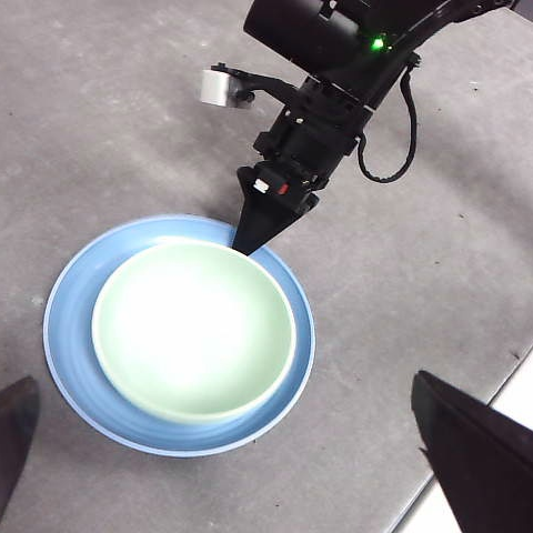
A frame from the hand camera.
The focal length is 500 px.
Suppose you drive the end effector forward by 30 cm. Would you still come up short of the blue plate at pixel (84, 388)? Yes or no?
No.
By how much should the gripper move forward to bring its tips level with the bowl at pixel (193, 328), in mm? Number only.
247
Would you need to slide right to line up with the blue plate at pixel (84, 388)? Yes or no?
No.
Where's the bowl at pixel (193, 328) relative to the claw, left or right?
left
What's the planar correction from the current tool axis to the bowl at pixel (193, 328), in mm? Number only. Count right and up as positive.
[-28, -111]
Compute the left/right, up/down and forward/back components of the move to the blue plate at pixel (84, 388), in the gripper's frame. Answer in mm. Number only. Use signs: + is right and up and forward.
[-102, -133, 198]
